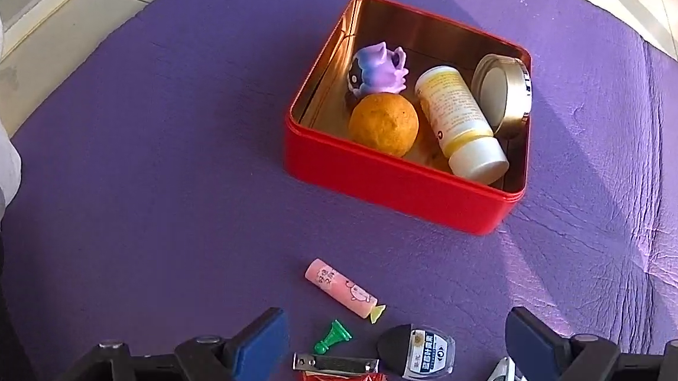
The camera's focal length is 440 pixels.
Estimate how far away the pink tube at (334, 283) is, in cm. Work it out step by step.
True size ≈ 5.9 cm
Opposite edges: (309, 266), (379, 315)
Size in pixels = √((379 − 309)² + (315 − 266)²) = 85 px
Depth = focal length × true size / size in pixels = 440 × 5.9 / 85 = 30.5 cm
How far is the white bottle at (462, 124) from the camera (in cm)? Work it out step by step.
True size ≈ 4.3 cm
Opposite edges: (437, 138), (483, 114)
Size in pixels = √((483 − 437)² + (138 − 114)²) = 52 px
Depth = focal length × true size / size in pixels = 440 × 4.3 / 52 = 36.4 cm
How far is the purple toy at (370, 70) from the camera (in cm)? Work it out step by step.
True size ≈ 4.9 cm
Opposite edges: (347, 74), (404, 65)
Size in pixels = √((404 − 347)² + (74 − 65)²) = 58 px
Depth = focal length × true size / size in pixels = 440 × 4.9 / 58 = 37.2 cm
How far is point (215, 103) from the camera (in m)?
0.369
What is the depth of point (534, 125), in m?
0.443
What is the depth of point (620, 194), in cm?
42.6
